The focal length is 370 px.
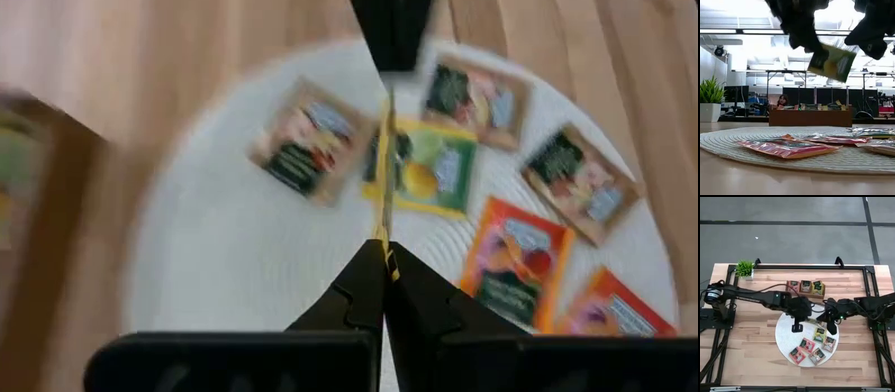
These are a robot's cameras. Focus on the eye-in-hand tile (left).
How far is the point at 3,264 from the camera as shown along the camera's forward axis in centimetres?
19.8

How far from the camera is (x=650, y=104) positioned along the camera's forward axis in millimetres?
291

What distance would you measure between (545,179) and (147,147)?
293 millimetres

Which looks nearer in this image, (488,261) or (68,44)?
(488,261)

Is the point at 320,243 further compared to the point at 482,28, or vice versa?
the point at 482,28

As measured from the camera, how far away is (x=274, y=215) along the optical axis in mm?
255

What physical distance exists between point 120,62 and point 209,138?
9.9cm

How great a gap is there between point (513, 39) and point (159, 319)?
1.126 ft

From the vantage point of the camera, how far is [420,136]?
270mm

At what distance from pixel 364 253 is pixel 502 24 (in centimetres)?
29.4

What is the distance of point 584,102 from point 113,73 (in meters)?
0.372

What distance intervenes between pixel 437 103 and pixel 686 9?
0.840 ft

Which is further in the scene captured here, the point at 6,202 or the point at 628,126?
the point at 628,126

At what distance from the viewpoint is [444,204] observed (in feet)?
0.848

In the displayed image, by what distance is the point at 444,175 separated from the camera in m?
0.263

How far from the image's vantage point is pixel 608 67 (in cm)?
29.9

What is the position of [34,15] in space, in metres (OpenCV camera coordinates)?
(-0.250, -0.144, 0.292)

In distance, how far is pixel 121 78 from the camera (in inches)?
11.07

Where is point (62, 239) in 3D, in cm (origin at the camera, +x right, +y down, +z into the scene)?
(-18.6, 2.9, 23.8)

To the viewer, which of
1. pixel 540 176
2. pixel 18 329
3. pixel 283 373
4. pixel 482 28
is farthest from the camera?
pixel 482 28

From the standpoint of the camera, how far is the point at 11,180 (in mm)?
220

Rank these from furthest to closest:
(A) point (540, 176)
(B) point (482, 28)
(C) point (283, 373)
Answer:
(B) point (482, 28) → (A) point (540, 176) → (C) point (283, 373)

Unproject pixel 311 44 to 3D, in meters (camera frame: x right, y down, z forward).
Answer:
(-0.031, -0.122, 0.294)
